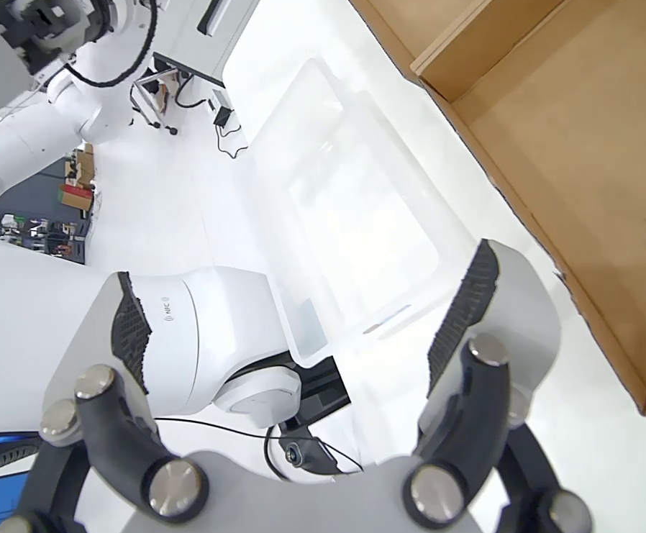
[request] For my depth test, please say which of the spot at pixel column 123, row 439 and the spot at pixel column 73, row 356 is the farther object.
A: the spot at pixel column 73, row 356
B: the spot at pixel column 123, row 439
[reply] A
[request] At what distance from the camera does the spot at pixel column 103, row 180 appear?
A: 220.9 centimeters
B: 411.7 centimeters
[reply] B
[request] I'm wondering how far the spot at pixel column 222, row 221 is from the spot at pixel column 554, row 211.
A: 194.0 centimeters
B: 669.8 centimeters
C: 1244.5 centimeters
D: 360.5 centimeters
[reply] A
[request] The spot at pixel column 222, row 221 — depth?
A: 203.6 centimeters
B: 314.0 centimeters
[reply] A
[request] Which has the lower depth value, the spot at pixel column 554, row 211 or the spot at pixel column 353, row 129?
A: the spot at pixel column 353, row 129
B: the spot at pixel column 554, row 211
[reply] B
